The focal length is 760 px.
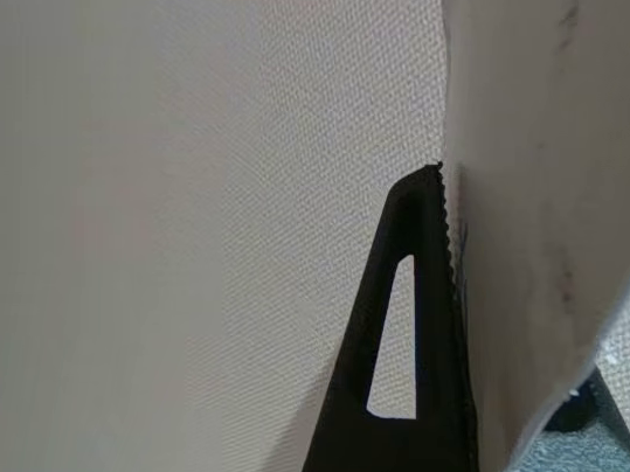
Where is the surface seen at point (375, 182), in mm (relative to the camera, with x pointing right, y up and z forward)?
(15, 13, 182)

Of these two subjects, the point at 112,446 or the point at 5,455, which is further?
the point at 5,455

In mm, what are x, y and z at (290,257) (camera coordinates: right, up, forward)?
(-6, -6, 212)

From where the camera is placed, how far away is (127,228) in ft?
0.891

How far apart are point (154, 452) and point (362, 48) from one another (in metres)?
0.192

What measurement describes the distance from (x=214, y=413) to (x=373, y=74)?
0.139 m

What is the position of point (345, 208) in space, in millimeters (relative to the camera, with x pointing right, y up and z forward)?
(8, 7, 191)

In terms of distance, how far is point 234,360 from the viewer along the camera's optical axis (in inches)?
9.59

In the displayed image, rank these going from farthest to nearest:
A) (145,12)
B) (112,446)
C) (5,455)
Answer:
(5,455)
(112,446)
(145,12)

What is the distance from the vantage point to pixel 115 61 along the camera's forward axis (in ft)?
0.822

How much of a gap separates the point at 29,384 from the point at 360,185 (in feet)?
0.825

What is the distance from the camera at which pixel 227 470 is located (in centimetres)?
26.3

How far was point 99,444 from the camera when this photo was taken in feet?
1.091

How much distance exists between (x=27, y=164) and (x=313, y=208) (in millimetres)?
165

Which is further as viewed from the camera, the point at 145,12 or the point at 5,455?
the point at 5,455

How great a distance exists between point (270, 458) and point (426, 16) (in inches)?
5.85

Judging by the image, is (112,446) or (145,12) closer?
(145,12)

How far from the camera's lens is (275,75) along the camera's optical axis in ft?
0.650

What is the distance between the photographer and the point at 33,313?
34.9 centimetres

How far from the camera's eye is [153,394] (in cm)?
28.7

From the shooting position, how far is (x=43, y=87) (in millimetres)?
290

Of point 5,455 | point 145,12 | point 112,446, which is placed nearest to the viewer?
point 145,12
